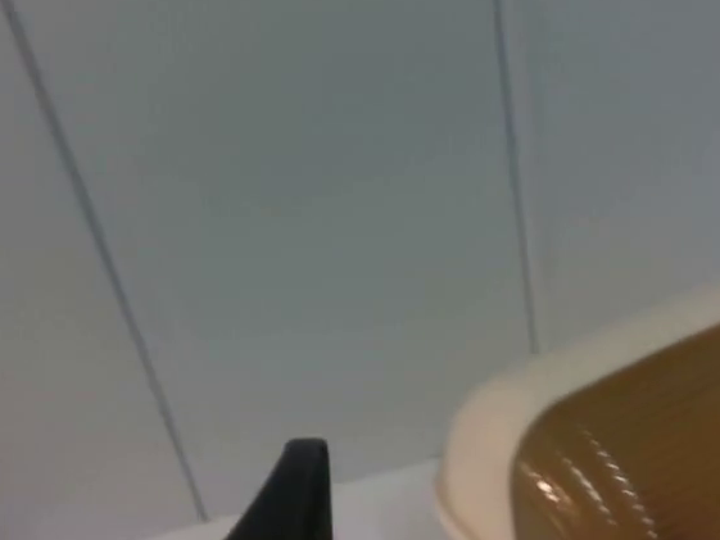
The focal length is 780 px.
Please compare the spot at pixel (653, 526) and the spot at pixel (325, 248) and say which is nearer to the camera.
A. the spot at pixel (325, 248)
B. the spot at pixel (653, 526)
Answer: B.
Compute the depth of the spot at pixel (340, 116) in camera coordinates.
A. 49.3 cm
B. 34.9 cm
C. 69.6 cm
Answer: C.
Of the spot at pixel (485, 408) and the spot at pixel (705, 28), which has the smaller depth?
A. the spot at pixel (485, 408)
B. the spot at pixel (705, 28)
Answer: A.
Where along the depth axis is the spot at pixel (497, 81), counting from the camera?
A. 147.8 cm
B. 71.7 cm
C. 34.8 cm
D. 16.9 cm
Answer: B.
Tell me how far into the scene the spot at pixel (457, 359) sits, measured from the camera.
A. 84.4 cm
B. 153.1 cm
Answer: A.
Say how far the spot at pixel (325, 248) is from the spot at pixel (340, 116).
A. 12.9 cm
B. 19.5 cm
Answer: A.
How far does the spot at pixel (497, 81) sit from the spot at pixel (457, 359)?
A. 63.8 cm
B. 29.6 cm
C. 6.4 cm
D. 13.8 cm
Answer: B.
